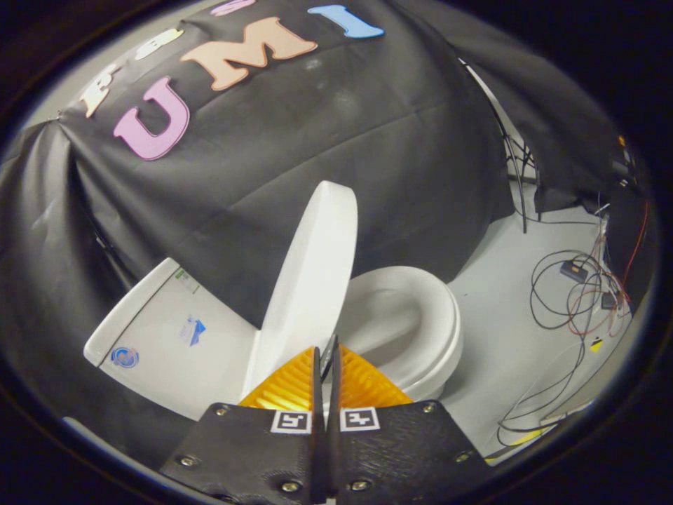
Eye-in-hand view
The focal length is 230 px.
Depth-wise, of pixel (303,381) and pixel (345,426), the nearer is pixel (345,426).
